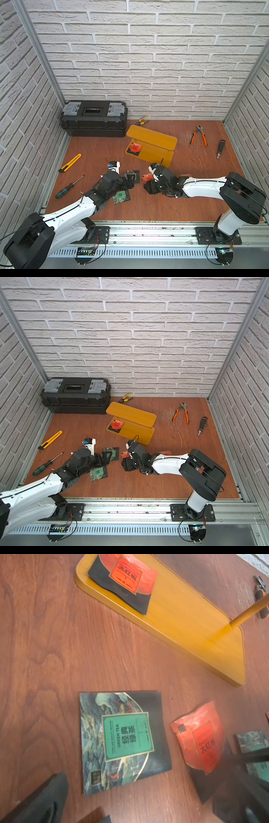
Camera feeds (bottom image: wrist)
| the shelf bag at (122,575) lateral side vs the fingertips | left |
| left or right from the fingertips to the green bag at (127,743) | left |
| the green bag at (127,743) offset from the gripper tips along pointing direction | 6.0 cm |
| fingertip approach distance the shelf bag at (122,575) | 19.5 cm |
